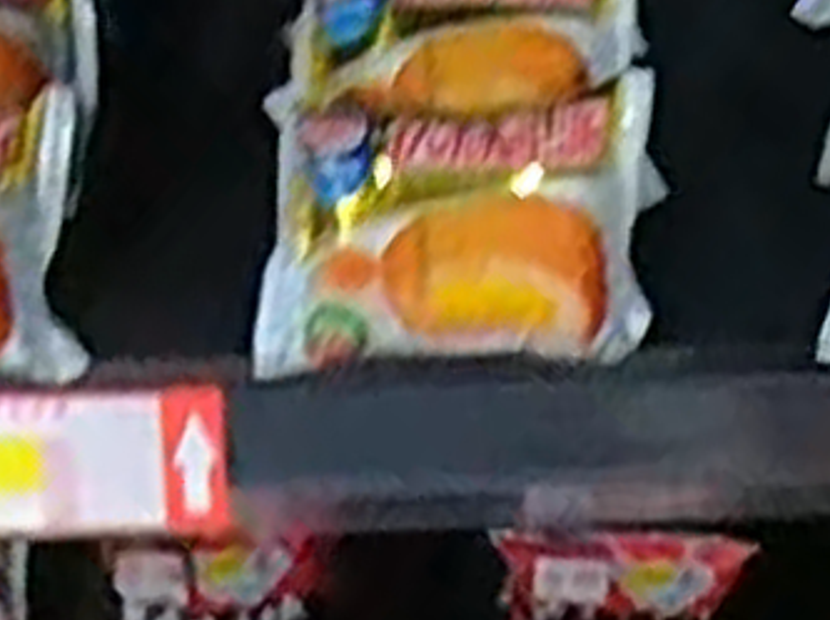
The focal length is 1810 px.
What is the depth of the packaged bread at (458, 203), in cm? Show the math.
Endpoints: (277, 195), (662, 195)
Real size ≈ 10.2 cm
Apparent size = 662 - 277 = 385 px
Distance = focal length * real size / apparent size = 1810 * 10.2 / 385 = 48.0 cm
